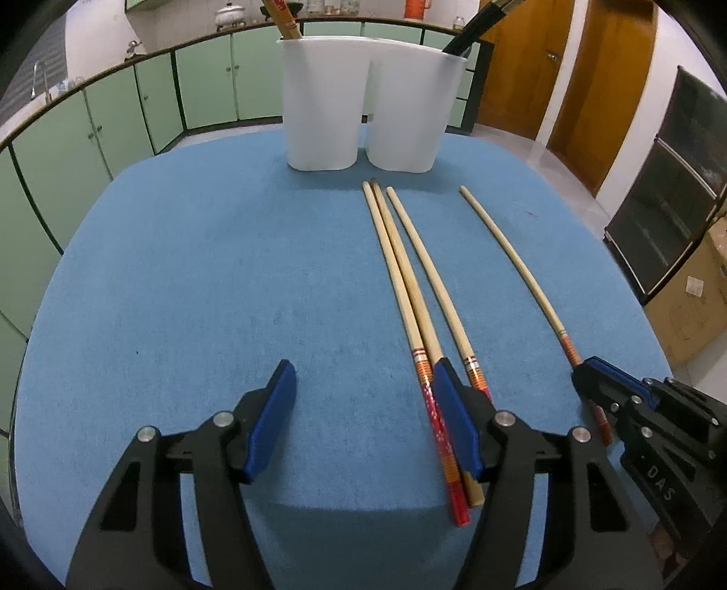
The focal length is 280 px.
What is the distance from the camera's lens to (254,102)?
1443 millimetres

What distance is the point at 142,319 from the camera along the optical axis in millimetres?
126

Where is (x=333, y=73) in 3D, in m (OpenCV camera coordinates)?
(-0.022, -0.159, 0.151)

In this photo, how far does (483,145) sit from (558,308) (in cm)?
27.2

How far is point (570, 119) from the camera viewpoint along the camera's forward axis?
1.638 metres

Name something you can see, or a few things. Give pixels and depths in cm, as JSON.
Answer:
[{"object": "blue table", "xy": [204, 272], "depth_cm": 15.0}, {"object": "white two-compartment holder", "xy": [326, 104], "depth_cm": 17.2}]

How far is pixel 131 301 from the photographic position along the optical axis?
133 millimetres

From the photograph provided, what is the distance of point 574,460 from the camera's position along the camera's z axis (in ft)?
0.162

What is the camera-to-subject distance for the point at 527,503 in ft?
0.136

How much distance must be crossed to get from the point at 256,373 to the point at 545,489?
0.495 ft

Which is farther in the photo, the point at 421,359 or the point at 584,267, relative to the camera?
the point at 584,267

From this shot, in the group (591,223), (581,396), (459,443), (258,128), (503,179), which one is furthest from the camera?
(258,128)

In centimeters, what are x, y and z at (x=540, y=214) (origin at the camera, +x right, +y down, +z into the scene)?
(17.0, -7.9, 22.3)

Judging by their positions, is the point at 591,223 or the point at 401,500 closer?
the point at 401,500

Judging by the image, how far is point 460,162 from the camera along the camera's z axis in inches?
10.46

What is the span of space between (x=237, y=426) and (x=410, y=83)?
23.1 cm

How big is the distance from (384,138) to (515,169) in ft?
0.614

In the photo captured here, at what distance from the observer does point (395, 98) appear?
0.579 feet
